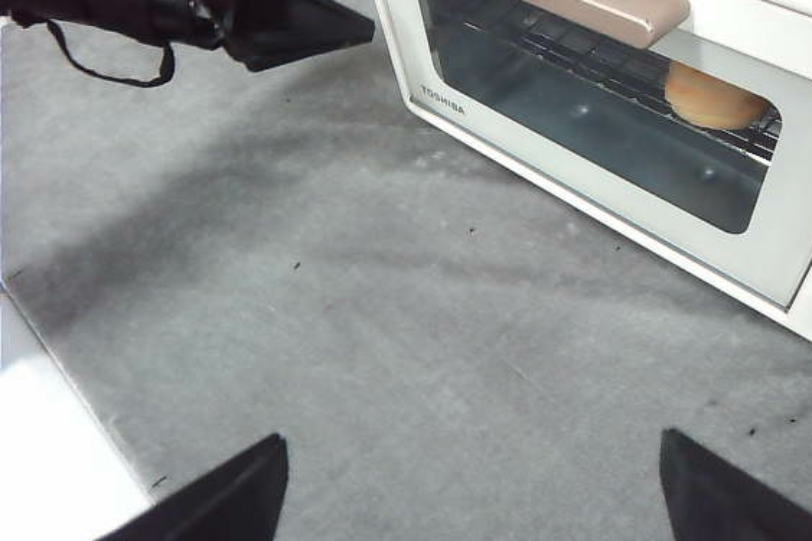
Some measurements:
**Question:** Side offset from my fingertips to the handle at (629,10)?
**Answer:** 5.8cm to the right, more or less.

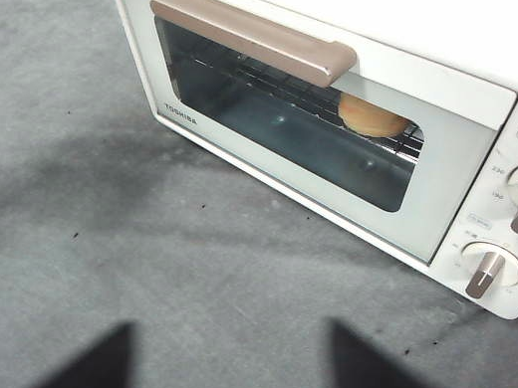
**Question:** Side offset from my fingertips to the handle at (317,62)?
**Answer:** 4.4cm to the right, more or less.

